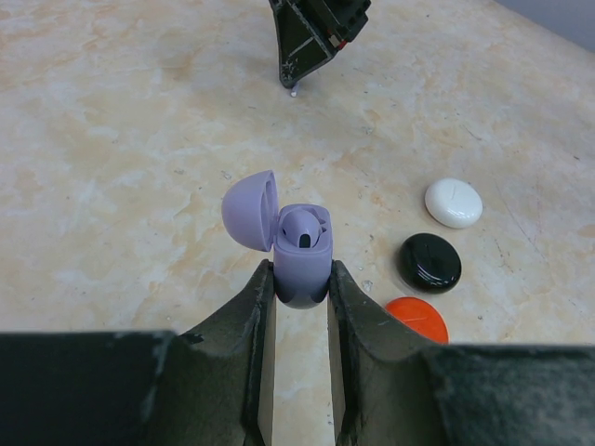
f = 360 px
**The spot at (76, 197) — depth? Use millimetres.**
270 millimeters

**I'd like the distance from the camera to the spot at (337, 35). Use millimetres.**
300 millimeters

**Report the depth value at the spot at (252, 391). Use millimetres.**
79 millimeters

**Range to the spot at (234, 230)? Use millimetres.**
119 millimeters

**Where along the depth axis is the spot at (385, 345), counting from the camera? Use millimetres.**
69 millimeters

**What's the distance to the spot at (27, 276) from the camera position? Use millimetres.**
232 millimeters

